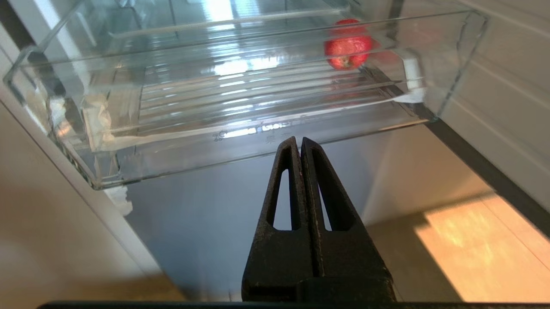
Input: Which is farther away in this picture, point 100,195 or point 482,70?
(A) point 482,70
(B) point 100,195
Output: B
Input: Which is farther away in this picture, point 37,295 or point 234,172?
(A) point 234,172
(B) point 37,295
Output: B
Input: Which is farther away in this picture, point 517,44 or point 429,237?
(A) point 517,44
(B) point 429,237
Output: B
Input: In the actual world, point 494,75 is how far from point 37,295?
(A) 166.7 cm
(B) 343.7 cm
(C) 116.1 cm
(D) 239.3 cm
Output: C
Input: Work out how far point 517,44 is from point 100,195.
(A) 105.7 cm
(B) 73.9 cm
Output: B
